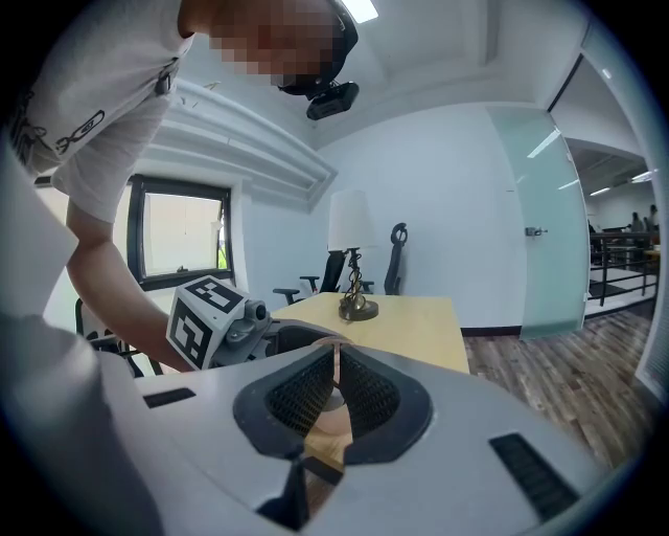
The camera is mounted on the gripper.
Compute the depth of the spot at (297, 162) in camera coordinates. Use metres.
1.52
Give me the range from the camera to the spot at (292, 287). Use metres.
1.80
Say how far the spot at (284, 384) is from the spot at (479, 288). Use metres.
1.75
